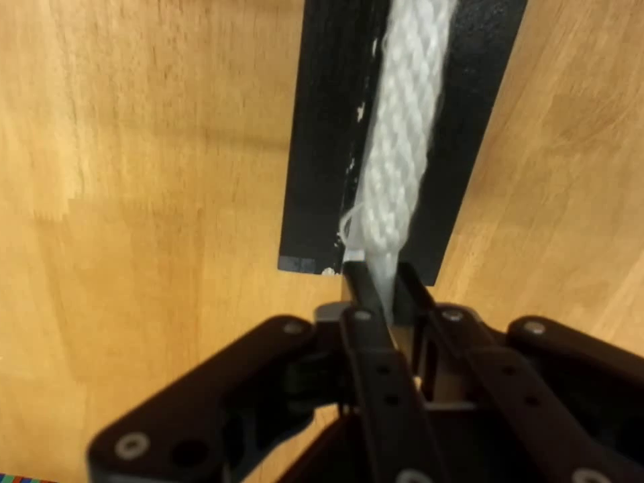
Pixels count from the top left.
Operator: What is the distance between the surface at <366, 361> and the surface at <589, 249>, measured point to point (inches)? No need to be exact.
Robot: 8 in
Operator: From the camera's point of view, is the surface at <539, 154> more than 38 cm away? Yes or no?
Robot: no
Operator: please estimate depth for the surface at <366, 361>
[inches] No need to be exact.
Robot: 4 in
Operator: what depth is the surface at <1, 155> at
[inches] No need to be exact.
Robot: 10 in
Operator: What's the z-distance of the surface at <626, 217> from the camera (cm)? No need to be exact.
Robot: 26 cm
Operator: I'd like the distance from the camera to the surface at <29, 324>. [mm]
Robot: 312 mm
